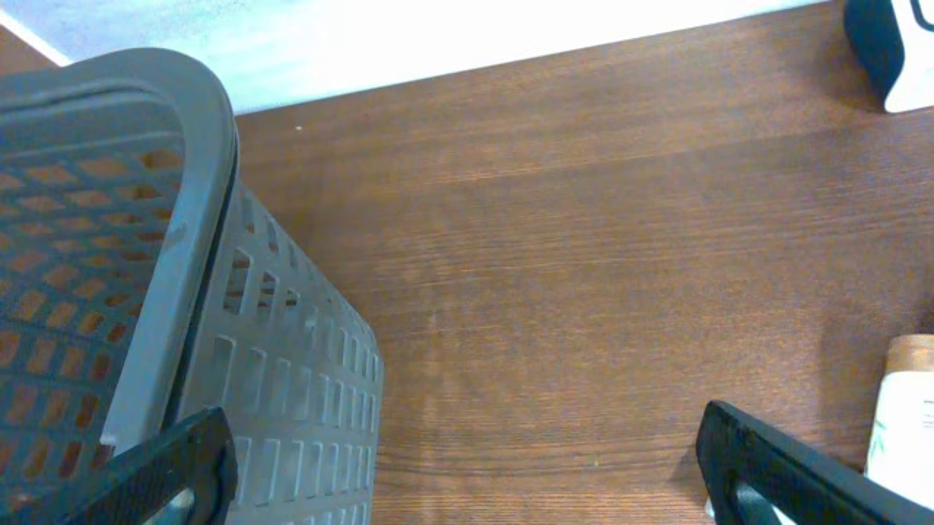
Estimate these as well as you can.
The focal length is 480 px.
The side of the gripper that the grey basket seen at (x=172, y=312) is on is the left.
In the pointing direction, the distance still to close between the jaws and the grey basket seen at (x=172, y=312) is 48 mm.
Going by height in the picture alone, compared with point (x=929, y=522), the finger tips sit higher.
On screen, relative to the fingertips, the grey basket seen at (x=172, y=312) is higher.
